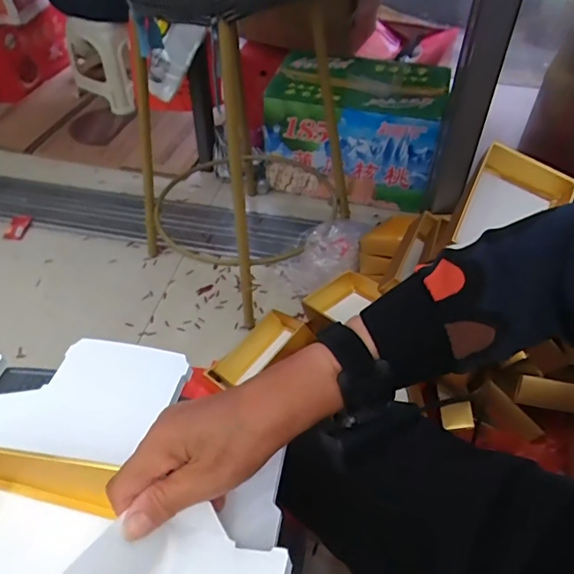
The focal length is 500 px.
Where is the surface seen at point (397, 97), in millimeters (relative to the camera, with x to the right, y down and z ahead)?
(284, -487, 1276)

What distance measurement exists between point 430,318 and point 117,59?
1.682 meters

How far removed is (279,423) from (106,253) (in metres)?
1.065

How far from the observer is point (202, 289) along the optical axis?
1.190 meters

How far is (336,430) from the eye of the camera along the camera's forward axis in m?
0.359

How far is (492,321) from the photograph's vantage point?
1.047ft

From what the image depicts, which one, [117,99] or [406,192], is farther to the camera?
[117,99]

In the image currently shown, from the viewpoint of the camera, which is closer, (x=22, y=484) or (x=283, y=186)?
(x=22, y=484)

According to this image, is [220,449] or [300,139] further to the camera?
[300,139]

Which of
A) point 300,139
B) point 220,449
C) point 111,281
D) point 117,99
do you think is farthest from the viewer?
point 117,99

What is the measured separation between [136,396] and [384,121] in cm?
97.8

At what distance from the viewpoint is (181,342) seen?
1075 millimetres

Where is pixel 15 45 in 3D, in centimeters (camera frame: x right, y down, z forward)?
(-97.7, -86.9, 178.7)

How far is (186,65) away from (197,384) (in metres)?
0.787

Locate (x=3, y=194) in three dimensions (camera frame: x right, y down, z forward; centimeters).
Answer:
(-80.8, -26.4, 141.4)

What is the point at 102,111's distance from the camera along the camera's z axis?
179.8cm

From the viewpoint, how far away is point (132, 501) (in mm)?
322

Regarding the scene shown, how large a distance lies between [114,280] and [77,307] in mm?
109

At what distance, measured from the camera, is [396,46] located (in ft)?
5.839

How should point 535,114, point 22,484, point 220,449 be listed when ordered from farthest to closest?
point 535,114 → point 22,484 → point 220,449

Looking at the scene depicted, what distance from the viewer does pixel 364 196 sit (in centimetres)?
137.4

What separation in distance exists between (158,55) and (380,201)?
0.681 metres

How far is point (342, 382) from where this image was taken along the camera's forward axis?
0.323m
